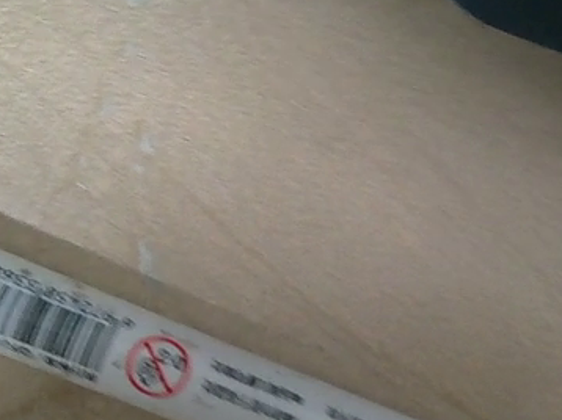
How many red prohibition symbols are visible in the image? One symbol
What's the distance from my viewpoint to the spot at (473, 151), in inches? 3.9 inches.
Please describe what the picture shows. The picture shows a close view of a tan surface with a few pale marks, a white cylindrical object bearing printed markings across the lower left, and part of a dark object in the upper right corner.
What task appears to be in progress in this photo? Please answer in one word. Grasping
